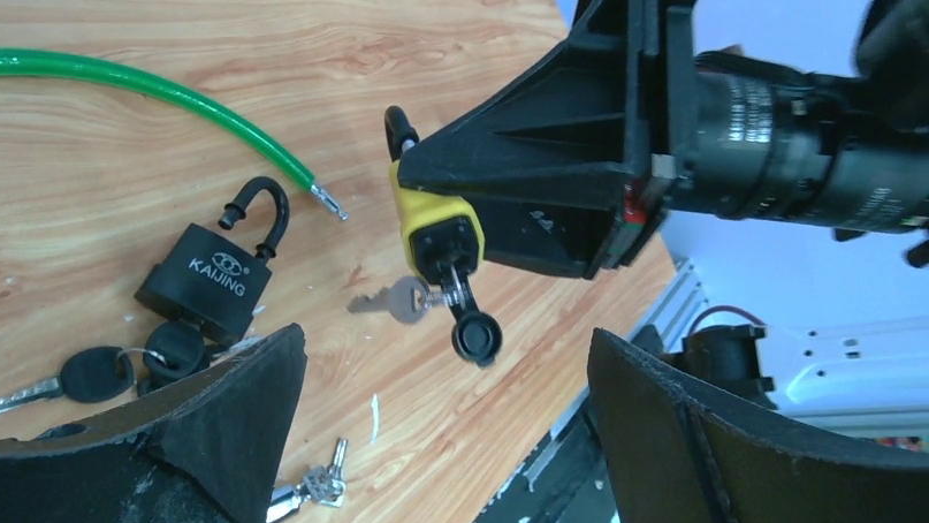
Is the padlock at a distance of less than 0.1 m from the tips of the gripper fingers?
No
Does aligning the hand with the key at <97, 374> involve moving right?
No
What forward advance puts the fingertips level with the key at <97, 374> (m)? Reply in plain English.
0.034 m forward.
